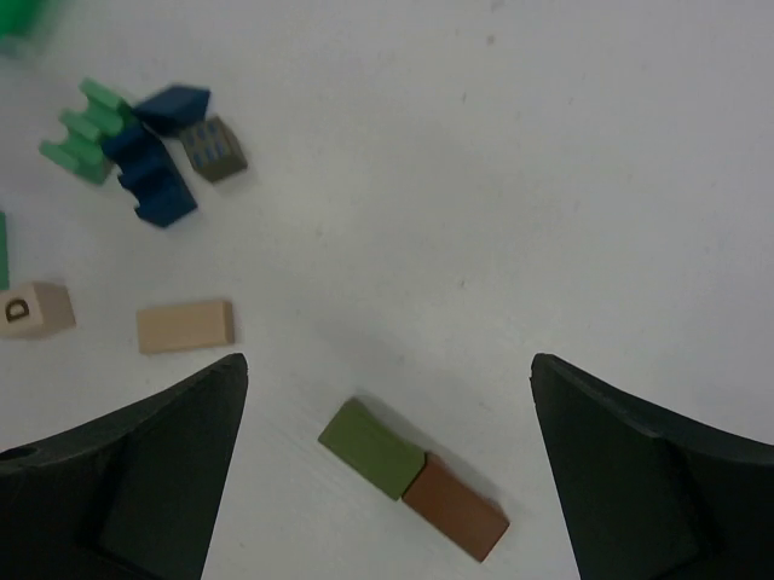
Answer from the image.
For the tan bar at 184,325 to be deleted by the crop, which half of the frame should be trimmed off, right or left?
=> left
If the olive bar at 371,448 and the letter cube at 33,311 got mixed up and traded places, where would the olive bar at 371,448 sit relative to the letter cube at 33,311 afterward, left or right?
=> left
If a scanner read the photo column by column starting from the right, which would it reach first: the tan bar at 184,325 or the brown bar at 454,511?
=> the brown bar
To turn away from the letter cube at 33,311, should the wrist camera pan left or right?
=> right
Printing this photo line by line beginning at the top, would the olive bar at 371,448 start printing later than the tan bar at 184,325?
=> yes
